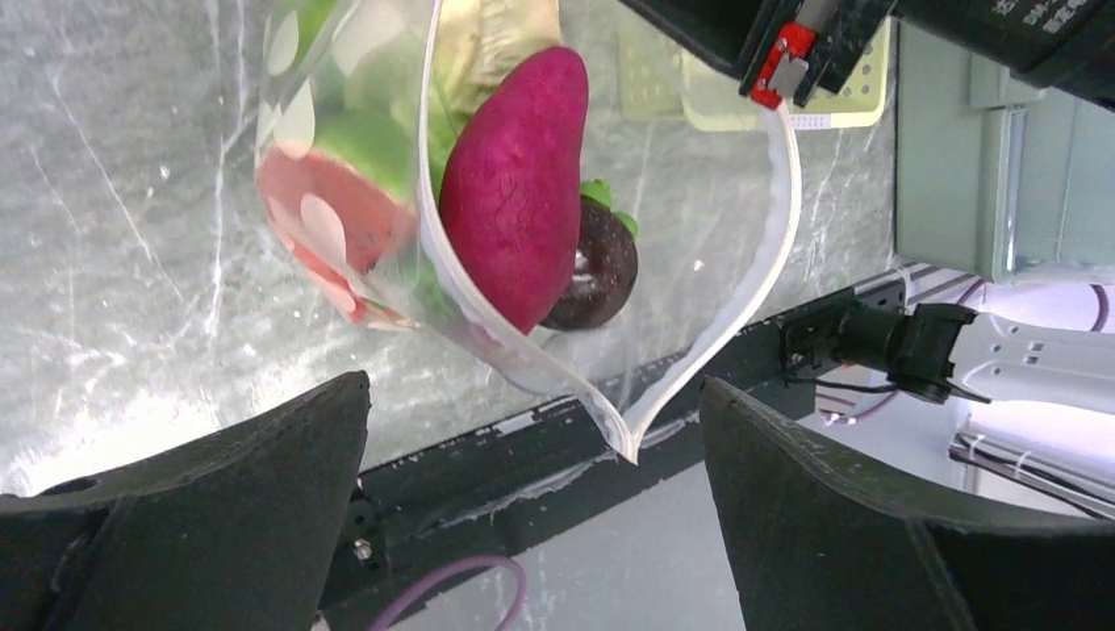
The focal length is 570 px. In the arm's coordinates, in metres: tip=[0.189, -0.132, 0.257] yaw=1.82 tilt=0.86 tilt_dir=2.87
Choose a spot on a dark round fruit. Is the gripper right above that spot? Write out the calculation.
Dark round fruit: pixel (597, 292)
Spot straight below the gripper: (352, 287)
Offset right in the image ~ 0.067 m
Offset up in the image ~ 0.014 m
Image right, in the arm's axes = (cos(yaw), sin(yaw)) = (cos(1.82), sin(1.82)) = (-0.247, 0.969)
Image up, in the arm's axes = (-sin(yaw), cos(yaw)) = (-0.969, -0.247)
Move = offset right * image right + offset up * image up = 0.067 * (-0.247, 0.969) + 0.014 * (-0.969, -0.247) = (-0.030, 0.061) m
Target = tip + move = (0.189, -0.132) + (-0.030, 0.061) = (0.159, -0.071) m
Distance to move = sqrt((-0.030)**2 + 0.061**2) = 0.068 m
Lined up (within 0.02 m)? 0.068 >= 0.02, so no
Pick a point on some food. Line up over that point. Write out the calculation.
Food: pixel (509, 207)
Spot straight below the gripper: (352, 287)
Offset right in the image ~ 0.018 m
Offset up in the image ~ 0.048 m
Image right, in the arm's axes = (cos(yaw), sin(yaw)) = (cos(1.82), sin(1.82)) = (-0.247, 0.969)
Image up, in the arm's axes = (-sin(yaw), cos(yaw)) = (-0.969, -0.247)
Move = offset right * image right + offset up * image up = 0.018 * (-0.247, 0.969) + 0.048 * (-0.969, -0.247) = (-0.051, 0.006) m
Target = tip + move = (0.189, -0.132) + (-0.051, 0.006) = (0.138, -0.126) m
Distance to move = sqrt((-0.051)**2 + 0.006**2) = 0.051 m
Lined up already (within 0.02 m)? 0.051 >= 0.02, so no
